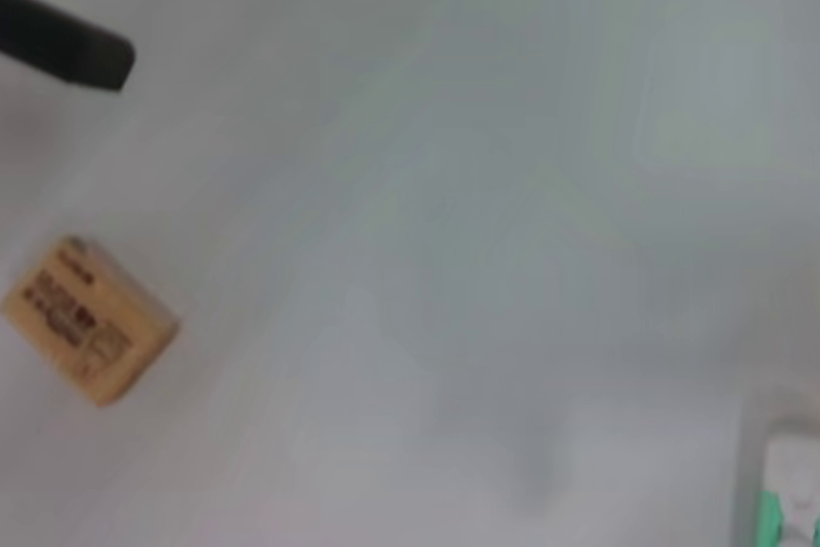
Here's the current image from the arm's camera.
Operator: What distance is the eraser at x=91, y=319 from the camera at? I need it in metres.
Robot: 0.23 metres
